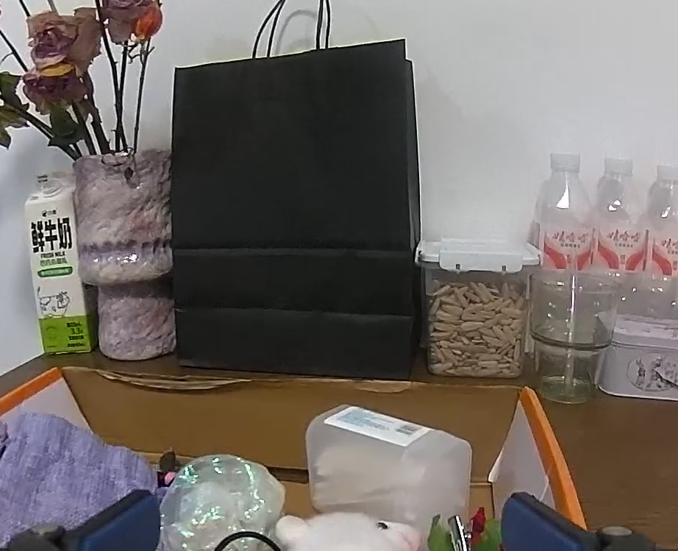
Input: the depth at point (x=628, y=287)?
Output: Approx. 52.1 centimeters
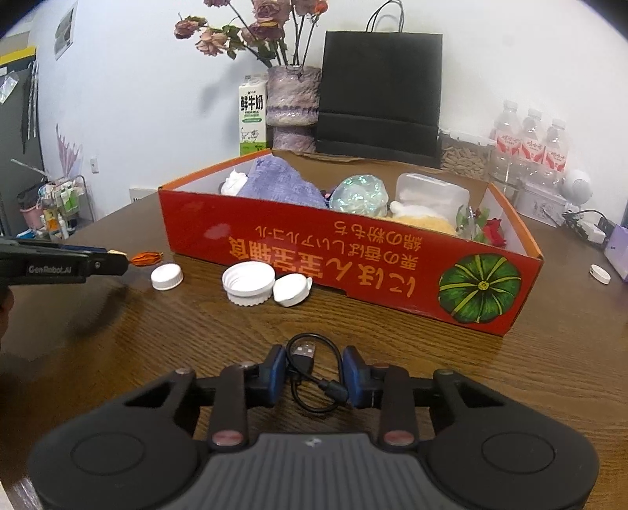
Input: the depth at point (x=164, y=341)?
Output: Approx. 18.4 centimeters
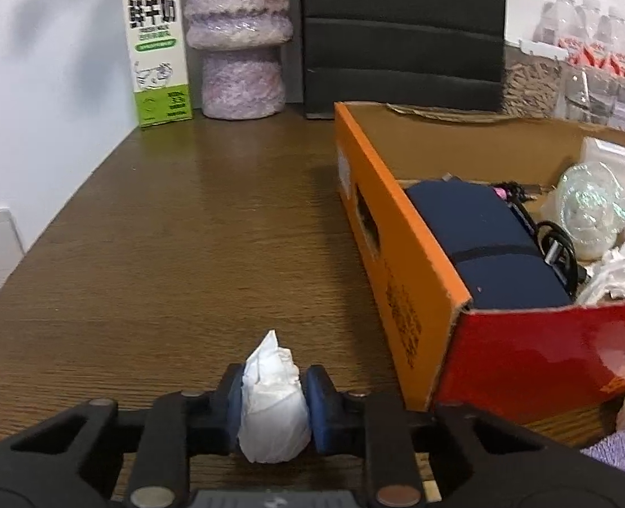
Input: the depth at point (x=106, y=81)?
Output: Approx. 56.6 centimeters
